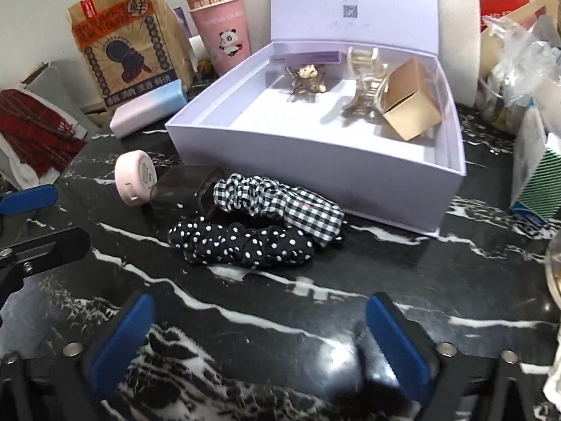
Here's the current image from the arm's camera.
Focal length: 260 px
Query: What is the depth value of the soft polka-dot scrunchie at pixel (205, 242) (cm)? A rough figure will do. Return JSON.
Result: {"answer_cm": 16}
Query: Where along the depth axis is the lilac gift box at pixel (233, 133), counting from the camera (cm)? A rough figure will do. Return JSON.
Result: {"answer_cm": 17}
Query: Measure the lilac gift box at pixel (233, 133) to the soft polka-dot scrunchie at pixel (205, 242), straight line. (in cm) A rough figure will do. Return JSON.
Result: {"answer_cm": 8}
